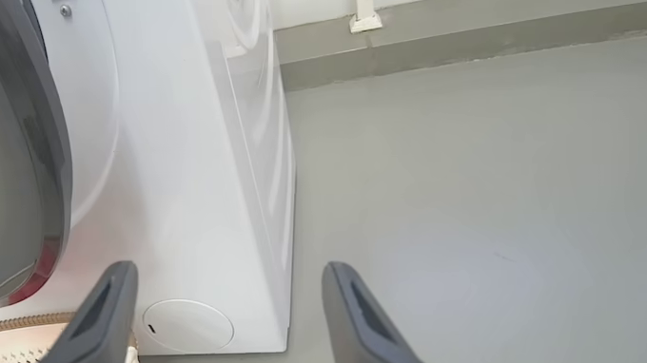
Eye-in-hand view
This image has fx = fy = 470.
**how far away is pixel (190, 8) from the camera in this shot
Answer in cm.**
29.4cm

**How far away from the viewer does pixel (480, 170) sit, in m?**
0.784m

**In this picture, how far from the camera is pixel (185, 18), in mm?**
296mm

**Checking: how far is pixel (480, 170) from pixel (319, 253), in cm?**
29.3cm

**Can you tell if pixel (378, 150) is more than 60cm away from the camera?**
yes

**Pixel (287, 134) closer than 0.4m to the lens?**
no

